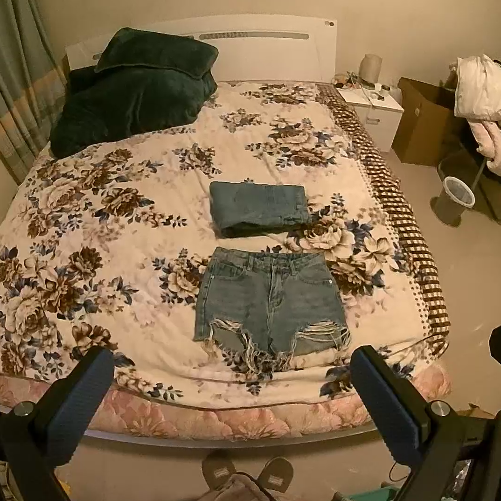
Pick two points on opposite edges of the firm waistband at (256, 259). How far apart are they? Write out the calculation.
Actual size ≈ 30.0 cm
Edge pixels: (211, 257), (311, 263)
Size in the image = √((311 - 211)² + (263 - 257)²) = 100 px
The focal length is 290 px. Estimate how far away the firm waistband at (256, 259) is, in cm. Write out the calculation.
Distance = focal length × actual size / size in the image = 290 × 30.0 / 100 = 87.0 cm
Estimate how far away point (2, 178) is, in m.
1.186
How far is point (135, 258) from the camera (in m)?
0.882
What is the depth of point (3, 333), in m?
0.734
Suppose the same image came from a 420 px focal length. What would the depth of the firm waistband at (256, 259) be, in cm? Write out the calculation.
Distance = focal length × actual size / size in the image = 420 × 30.0 / 100 = 126.0 cm
